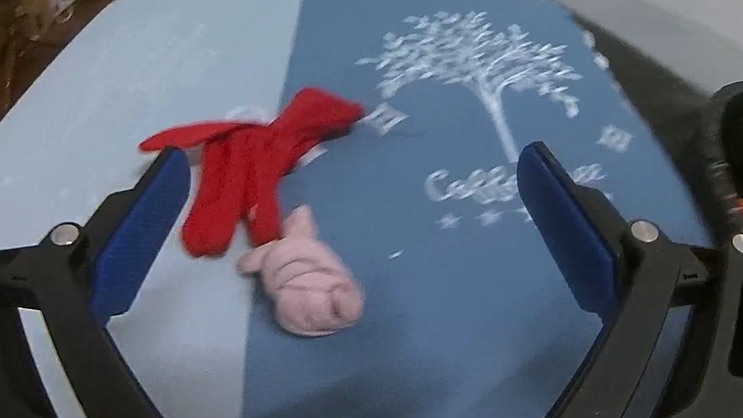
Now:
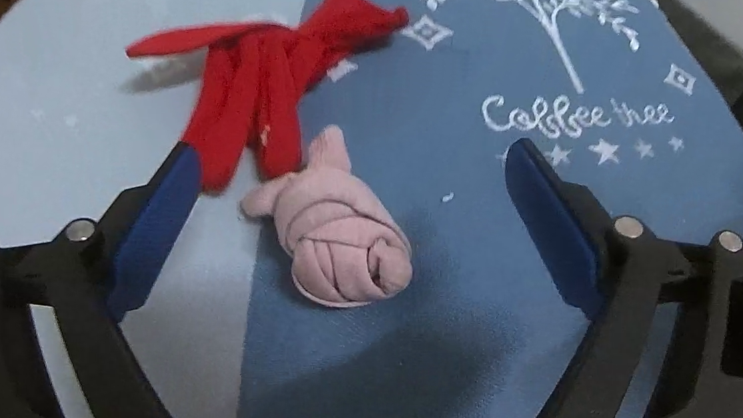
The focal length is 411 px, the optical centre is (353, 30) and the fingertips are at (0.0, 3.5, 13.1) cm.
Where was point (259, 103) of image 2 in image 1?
[247, 187]
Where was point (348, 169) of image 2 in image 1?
[316, 237]
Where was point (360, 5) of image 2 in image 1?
[326, 99]
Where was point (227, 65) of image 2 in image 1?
[220, 157]
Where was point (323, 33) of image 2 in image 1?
[295, 127]
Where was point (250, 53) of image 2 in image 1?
[238, 147]
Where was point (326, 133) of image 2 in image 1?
[299, 210]
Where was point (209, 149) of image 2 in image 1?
[211, 223]
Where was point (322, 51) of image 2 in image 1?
[295, 142]
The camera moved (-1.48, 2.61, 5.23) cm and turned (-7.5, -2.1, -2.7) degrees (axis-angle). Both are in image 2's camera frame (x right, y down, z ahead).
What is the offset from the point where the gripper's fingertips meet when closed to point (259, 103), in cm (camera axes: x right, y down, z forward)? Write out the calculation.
Same point in image 1: (247, 187)
Lens distortion: too large to triangulate
Depth by eye ≈ 17.6 cm
Right of the camera ≈ -4.2 cm
Down from the camera ≈ 3.2 cm
From the fingertips = (right, down, depth) - fingertips = (-4.2, 3.2, 17.6) - (0.0, 3.5, 13.1) = (-4.2, -0.3, 4.5) cm
Between the fingers? no
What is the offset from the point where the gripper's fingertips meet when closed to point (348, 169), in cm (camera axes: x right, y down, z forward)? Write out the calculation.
Same point in image 1: (316, 237)
Lens distortion: too large to triangulate
Depth by eye ≈ 14.3 cm
Right of the camera ≈ -0.2 cm
Down from the camera ≈ 5.1 cm
From the fingertips = (right, down, depth) - fingertips = (-0.2, 5.1, 14.3) - (0.0, 3.5, 13.1) = (-0.2, 1.6, 1.2) cm
Between the fingers? no
